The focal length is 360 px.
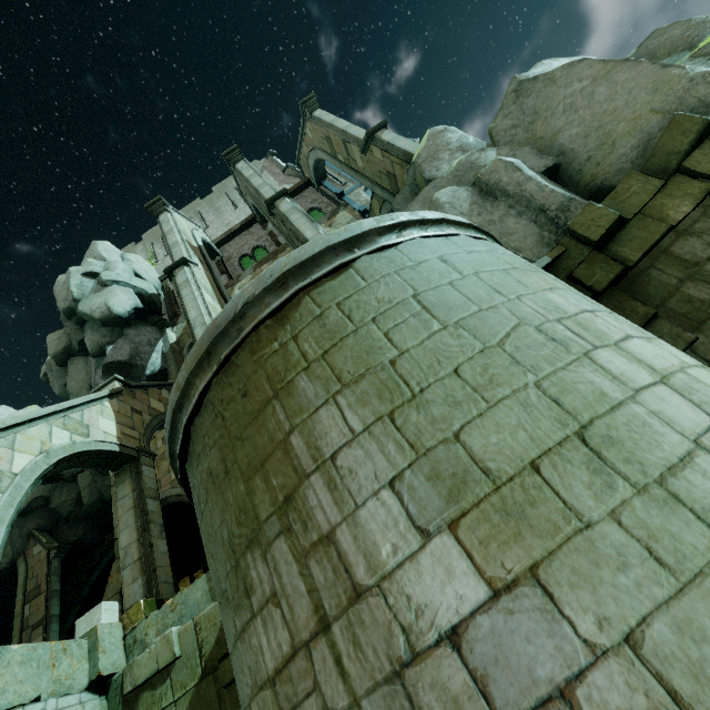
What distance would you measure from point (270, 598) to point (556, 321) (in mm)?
2897

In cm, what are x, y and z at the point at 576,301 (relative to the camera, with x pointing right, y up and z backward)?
(198, 48, -318)

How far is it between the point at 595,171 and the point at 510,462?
707cm

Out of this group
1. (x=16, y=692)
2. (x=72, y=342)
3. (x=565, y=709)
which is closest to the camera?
(x=565, y=709)

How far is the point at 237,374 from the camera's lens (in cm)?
332

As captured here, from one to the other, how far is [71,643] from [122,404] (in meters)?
6.92

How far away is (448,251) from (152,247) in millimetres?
32618

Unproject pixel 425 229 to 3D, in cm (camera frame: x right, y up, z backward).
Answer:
(77, 137, -387)

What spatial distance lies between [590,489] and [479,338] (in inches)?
45.8

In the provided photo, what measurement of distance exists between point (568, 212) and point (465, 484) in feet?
20.1

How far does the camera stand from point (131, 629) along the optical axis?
21.7 ft

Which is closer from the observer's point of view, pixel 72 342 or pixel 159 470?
pixel 159 470

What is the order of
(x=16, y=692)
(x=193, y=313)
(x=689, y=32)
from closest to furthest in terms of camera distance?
(x=16, y=692) < (x=689, y=32) < (x=193, y=313)

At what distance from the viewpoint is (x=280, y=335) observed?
3213 mm

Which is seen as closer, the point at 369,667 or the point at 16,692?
the point at 369,667

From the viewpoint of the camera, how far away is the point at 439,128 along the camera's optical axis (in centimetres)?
991

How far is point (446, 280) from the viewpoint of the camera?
3.12m

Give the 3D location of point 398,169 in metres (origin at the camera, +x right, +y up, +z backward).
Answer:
(1.53, 6.50, -12.42)

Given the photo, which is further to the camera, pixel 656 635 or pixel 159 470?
pixel 159 470

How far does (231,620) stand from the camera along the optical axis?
112 inches

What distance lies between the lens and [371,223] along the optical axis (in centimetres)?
370

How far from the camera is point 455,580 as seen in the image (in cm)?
182

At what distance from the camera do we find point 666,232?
5.29 meters
